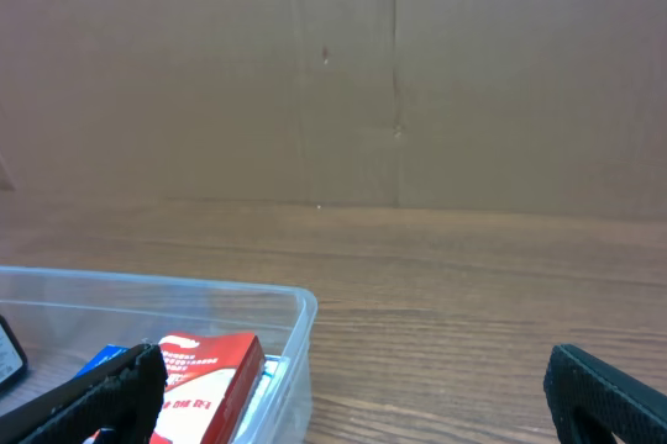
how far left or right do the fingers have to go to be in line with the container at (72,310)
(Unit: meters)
Something like 0.240 meters to the left.
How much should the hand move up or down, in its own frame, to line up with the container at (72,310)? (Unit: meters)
Shift 0.141 meters down.
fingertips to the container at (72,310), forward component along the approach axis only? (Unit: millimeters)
Approx. 205 millimeters.
